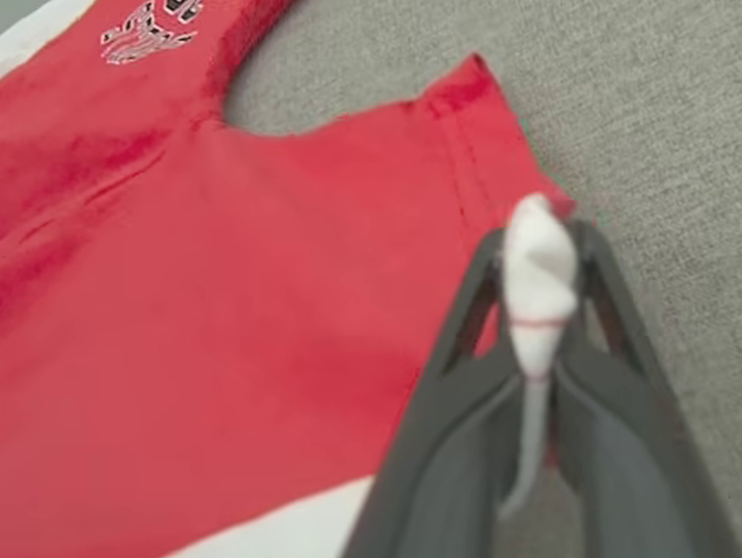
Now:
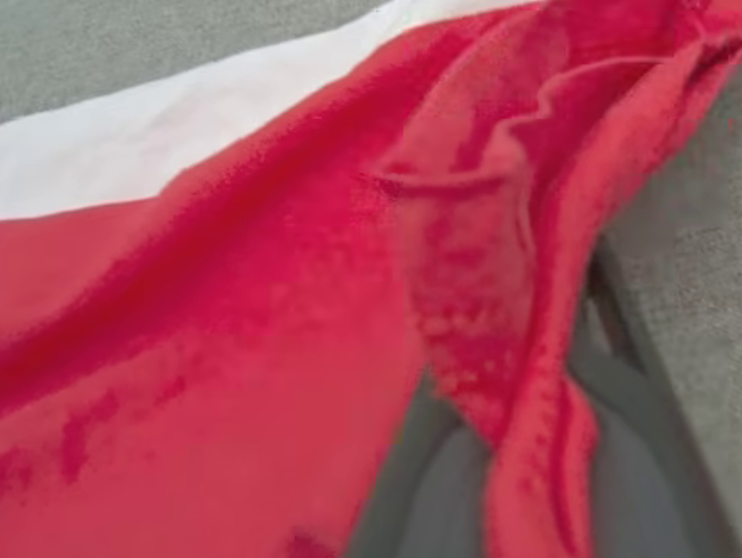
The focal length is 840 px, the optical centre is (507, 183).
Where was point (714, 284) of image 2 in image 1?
out of view
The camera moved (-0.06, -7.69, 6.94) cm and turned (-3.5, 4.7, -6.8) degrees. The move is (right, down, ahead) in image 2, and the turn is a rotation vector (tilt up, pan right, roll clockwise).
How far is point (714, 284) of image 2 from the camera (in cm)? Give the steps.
In image 1: out of view, so can't triangulate
Depth by eye: about 14.4 cm
